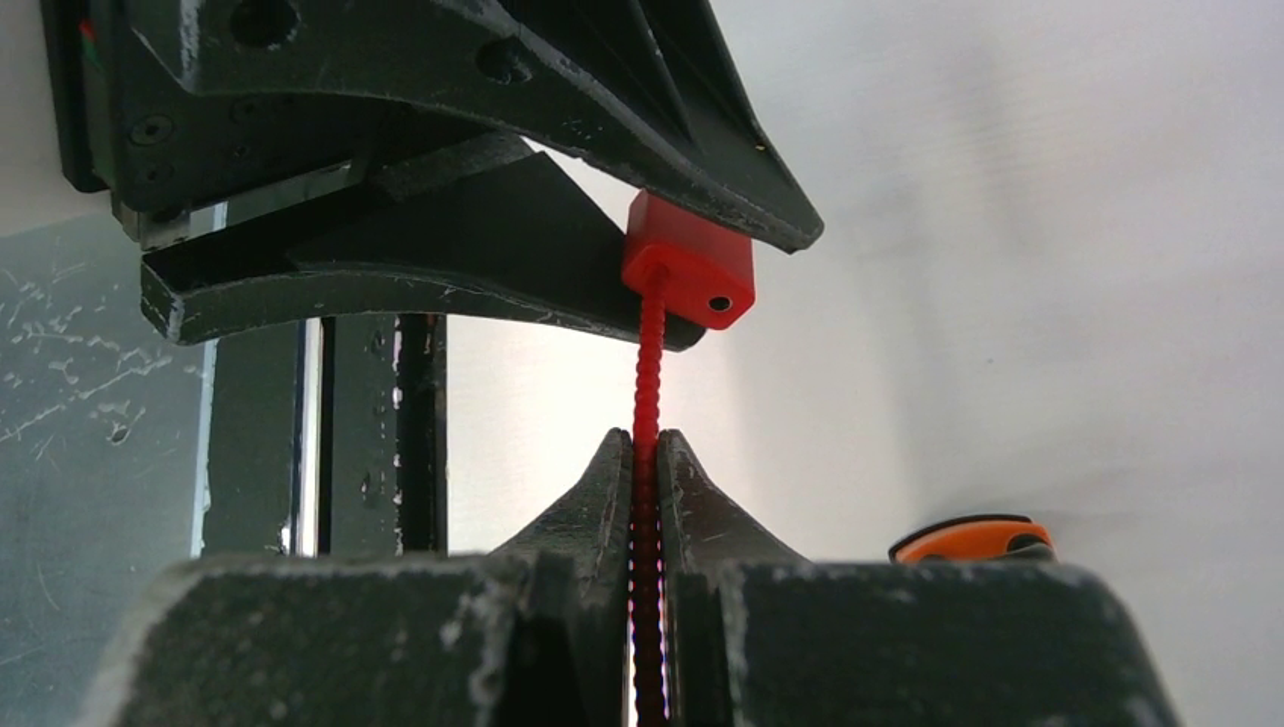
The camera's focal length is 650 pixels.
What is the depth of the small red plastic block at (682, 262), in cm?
15.1
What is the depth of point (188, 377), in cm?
35.4
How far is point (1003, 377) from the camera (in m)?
0.23
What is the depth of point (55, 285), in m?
0.41
